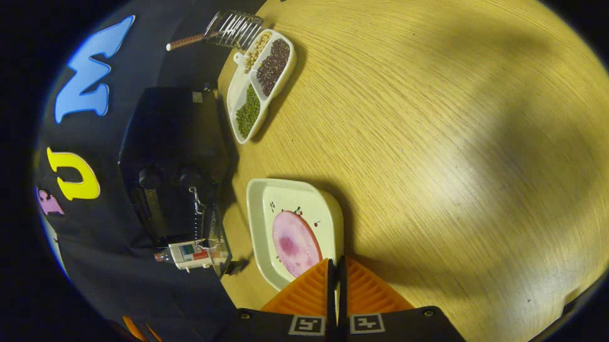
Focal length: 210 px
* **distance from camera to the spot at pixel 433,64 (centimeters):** 9
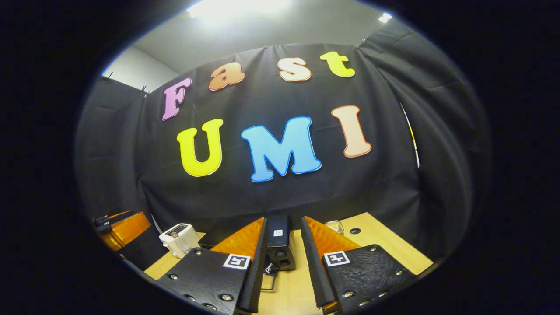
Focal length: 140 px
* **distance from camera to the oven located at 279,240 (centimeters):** 38
